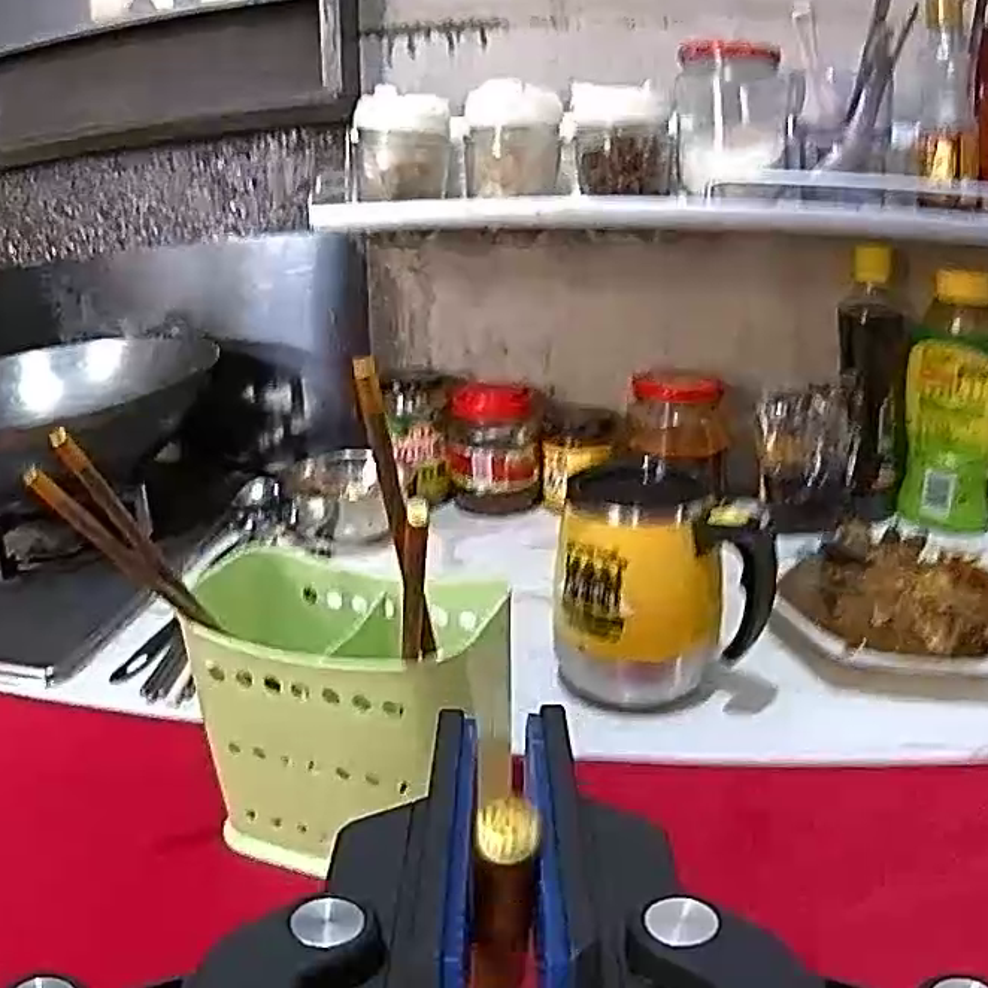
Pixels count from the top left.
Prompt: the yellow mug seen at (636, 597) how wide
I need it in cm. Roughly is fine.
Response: 13

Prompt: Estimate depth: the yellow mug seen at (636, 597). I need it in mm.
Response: 507

